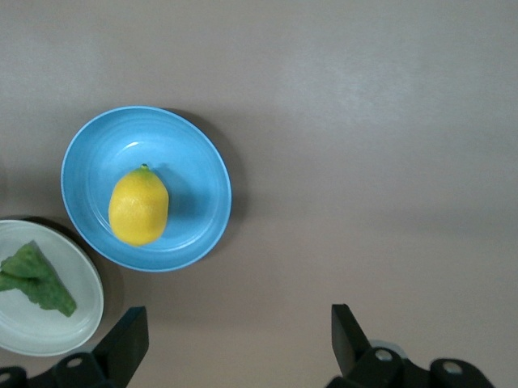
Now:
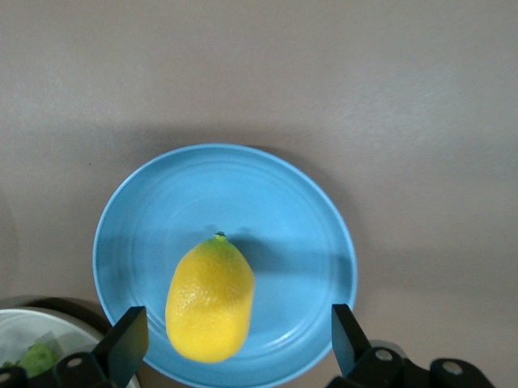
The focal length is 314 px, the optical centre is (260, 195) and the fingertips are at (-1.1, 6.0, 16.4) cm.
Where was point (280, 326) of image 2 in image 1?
[183, 235]
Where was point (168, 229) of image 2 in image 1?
[113, 164]
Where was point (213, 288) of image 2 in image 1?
[136, 194]
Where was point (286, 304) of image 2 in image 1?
[189, 222]
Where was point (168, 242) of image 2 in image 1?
[113, 174]
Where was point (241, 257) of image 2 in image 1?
[158, 180]
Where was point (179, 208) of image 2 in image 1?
[119, 150]
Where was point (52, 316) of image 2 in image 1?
[36, 224]
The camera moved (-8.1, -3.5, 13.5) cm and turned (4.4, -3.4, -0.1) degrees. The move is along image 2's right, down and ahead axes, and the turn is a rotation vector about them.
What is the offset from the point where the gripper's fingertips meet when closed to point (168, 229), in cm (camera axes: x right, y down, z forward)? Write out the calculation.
In image 1: (113, 164)
Lens distortion: small
Corrected for the turn = (113, 164) rotated by (-4.4, 3.4, 0.1) degrees = (136, 188)
Disparity in y = 188 - 229 = -41 px
Pixels from centre = 188 - 195 = -7 px
Depth = (focal length * move down - pixels from centre * move ahead) / disparity = (314 * (-3.5) - (-7) * 13.5) / (-41) = (-1099 - (-94.5)) / (-41) = -1004.5 / (-41) = 24.5 cm
Right of the camera = (x - centre x) * depth / focal length = (168 - 260) * 24.5 / 314 = -7.2 cm
Down from the camera = (y - centre y) * depth / focal length = (229 - 195) * 24.5 / 314 = 2.7 cm
From the fingertips = (right, down, depth) - fingertips = (-7.2, 2.7, 24.5) - (-1.1, 6.0, 16.4) = (-6.1, -3.3, 8.1) cm
Would the fingertips close on that exact spot? no
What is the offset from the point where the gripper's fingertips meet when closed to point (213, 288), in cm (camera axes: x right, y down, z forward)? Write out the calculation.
In image 1: (136, 194)
Lens distortion: small
Corrected for the turn = (136, 194) rotated by (-4.4, 3.4, 0.1) degrees = (157, 218)
Disparity in y = 218 - 288 = -70 px
Pixels from centre = 218 - 195 = 23 px
Depth = (focal length * move down - pixels from centre * move ahead) / disparity = (314 * (-3.5) - 23 * 13.5) / (-70) = (-1099 - 310.5) / (-70) = -1409.5 / (-70) = 20.1 cm
Right of the camera = (x - centre x) * depth / focal length = (213 - 260) * 20.1 / 314 = -3.0 cm
Down from the camera = (y - centre y) * depth / focal length = (288 - 195) * 20.1 / 314 = 6.0 cm
From the fingertips = (right, down, depth) - fingertips = (-3.0, 6.0, 20.1) - (-1.1, 6.0, 16.4) = (-1.9, 0.0, 3.7) cm
Would the fingertips close on that exact spot? no
